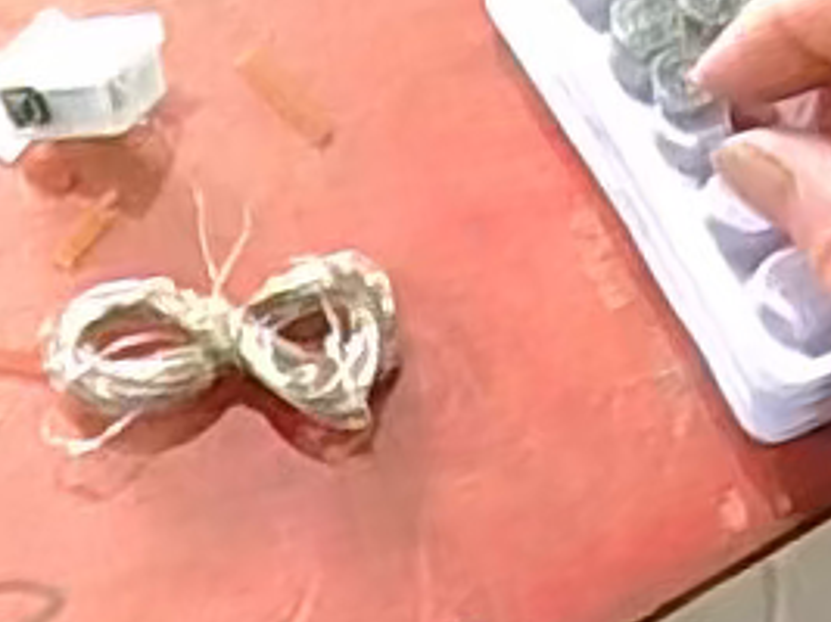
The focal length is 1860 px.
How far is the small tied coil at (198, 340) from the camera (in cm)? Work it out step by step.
Edges: (42, 362), (399, 342)
True span ≈ 5.6 cm
Span in the image = √((399 − 42)² + (362 − 342)²) = 358 px
Distance from the camera = focal length × true span / span in the image = 1860 × 5.6 / 358 = 29.1 cm
